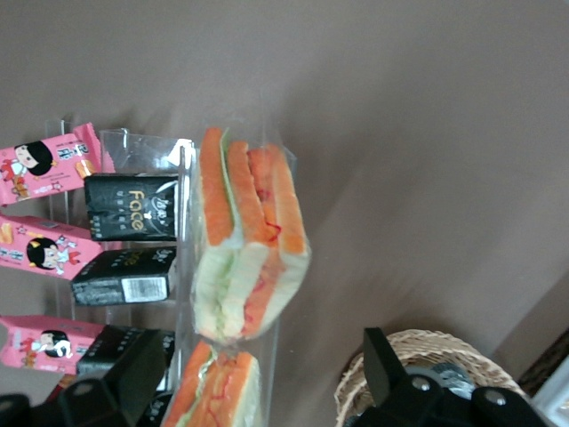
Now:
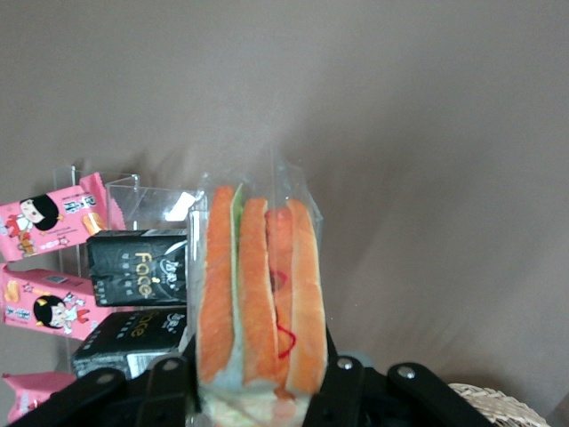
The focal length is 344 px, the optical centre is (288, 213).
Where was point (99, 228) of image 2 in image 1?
[91, 174]
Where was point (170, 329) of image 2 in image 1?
[160, 260]
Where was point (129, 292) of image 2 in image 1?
[122, 226]
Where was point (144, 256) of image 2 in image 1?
[137, 194]
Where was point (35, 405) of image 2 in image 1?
[27, 341]
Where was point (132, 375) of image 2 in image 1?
[126, 298]
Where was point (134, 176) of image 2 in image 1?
[124, 129]
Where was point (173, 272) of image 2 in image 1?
[163, 209]
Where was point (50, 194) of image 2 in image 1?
[44, 141]
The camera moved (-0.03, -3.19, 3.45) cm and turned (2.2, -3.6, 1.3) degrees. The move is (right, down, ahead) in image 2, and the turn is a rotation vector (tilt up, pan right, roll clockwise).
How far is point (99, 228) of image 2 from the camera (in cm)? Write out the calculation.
In image 1: (91, 174)
Lens distortion: small
Without the rotation = (91, 174) rotated by (-2.2, 3.6, -1.3) degrees = (119, 192)
Parallax in y = 192 − 228 = -36 px
Pixels from centre = 192 − 213 = -21 px
Depth = (focal length × move down − pixels from centre × move ahead) ÷ parallax = (344 × (-3.19) − (-21) × 3.45) ÷ (-36) = (-1097.36 − (-72.45)) ÷ (-36) = -1024.91 ÷ (-36) = 28.5 cm
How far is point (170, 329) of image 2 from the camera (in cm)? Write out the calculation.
In image 1: (160, 260)
Lens distortion: small
Without the rotation = (160, 260) rotated by (-2.2, 3.6, -1.3) degrees = (185, 275)
Parallax in y = 275 − 329 = -54 px
Pixels from centre = 275 − 213 = 62 px
Depth = (focal length × move down − pixels from centre × move ahead) ÷ parallax = (344 × (-3.19) − 62 × 3.45) ÷ (-54) = (-1097.36 − 213.9) ÷ (-54) = -1311.26 ÷ (-54) = 24.3 cm
